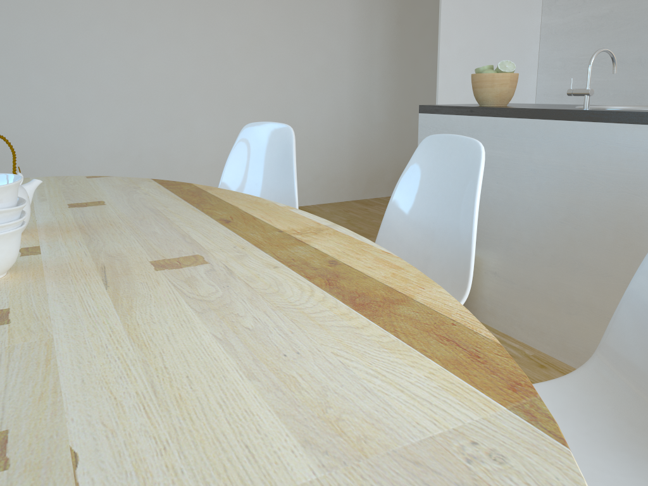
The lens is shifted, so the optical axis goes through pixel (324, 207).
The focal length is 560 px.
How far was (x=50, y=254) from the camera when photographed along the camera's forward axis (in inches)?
40.8

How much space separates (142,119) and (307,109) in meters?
1.42

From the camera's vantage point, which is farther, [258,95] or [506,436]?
[258,95]

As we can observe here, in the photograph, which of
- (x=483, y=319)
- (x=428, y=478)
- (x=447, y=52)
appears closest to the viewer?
(x=428, y=478)

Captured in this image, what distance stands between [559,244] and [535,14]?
270 cm

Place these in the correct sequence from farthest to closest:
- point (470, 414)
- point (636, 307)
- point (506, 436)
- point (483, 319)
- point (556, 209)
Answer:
point (483, 319) → point (556, 209) → point (636, 307) → point (470, 414) → point (506, 436)

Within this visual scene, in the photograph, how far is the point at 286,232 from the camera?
1.19 metres

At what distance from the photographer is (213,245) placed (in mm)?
1091

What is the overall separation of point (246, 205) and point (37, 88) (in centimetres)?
315

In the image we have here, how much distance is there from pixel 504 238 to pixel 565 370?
22.1 inches

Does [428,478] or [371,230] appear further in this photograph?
[371,230]

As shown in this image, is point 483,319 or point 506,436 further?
point 483,319

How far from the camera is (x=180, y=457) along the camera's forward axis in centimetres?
46

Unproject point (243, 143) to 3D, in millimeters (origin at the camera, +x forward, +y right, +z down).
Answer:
(2288, -327, -263)

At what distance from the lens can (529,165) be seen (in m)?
2.19

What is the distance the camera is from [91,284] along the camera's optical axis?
0.87 meters

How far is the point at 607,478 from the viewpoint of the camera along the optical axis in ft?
2.76

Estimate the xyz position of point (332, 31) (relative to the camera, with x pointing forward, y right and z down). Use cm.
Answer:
(491, 7, -154)

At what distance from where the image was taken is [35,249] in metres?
1.07

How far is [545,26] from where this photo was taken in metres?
4.19

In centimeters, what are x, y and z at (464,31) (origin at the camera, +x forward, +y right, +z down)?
(389, 97, -122)

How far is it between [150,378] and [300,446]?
199 mm

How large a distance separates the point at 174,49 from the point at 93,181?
271 cm
